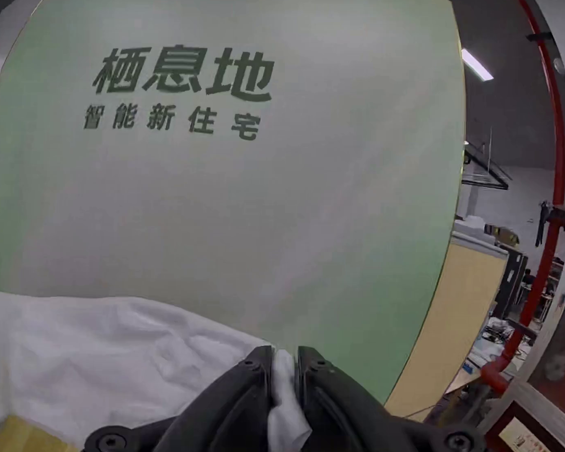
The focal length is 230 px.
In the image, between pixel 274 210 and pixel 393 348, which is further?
pixel 393 348

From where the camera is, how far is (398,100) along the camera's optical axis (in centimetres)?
35.3

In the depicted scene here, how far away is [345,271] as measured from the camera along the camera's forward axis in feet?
1.23

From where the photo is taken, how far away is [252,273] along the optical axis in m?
0.35

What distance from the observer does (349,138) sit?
34.8 centimetres

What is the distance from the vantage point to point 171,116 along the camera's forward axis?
29.7cm

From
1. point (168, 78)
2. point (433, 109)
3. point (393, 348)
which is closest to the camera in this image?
point (168, 78)

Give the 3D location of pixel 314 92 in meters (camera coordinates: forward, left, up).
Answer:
(0.329, -0.049, 0.212)

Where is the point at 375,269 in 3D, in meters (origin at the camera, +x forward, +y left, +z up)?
(0.385, -0.165, -0.074)

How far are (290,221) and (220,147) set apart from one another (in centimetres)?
15.0

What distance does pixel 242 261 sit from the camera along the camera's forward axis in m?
0.34

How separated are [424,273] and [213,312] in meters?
0.41

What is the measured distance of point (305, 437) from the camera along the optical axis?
0.204 feet

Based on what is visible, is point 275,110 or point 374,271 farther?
point 374,271

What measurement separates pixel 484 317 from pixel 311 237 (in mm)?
743

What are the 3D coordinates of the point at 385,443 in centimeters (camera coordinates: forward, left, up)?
(3.7, -2.7, -5.5)

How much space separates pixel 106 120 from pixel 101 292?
280 millimetres

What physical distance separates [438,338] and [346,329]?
0.34 metres

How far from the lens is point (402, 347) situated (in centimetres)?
42.6

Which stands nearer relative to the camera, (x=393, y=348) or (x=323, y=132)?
(x=323, y=132)

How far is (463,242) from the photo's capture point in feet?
1.49

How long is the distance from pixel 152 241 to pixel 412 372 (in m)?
0.69

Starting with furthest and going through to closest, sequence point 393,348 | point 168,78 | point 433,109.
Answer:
1. point 393,348
2. point 433,109
3. point 168,78
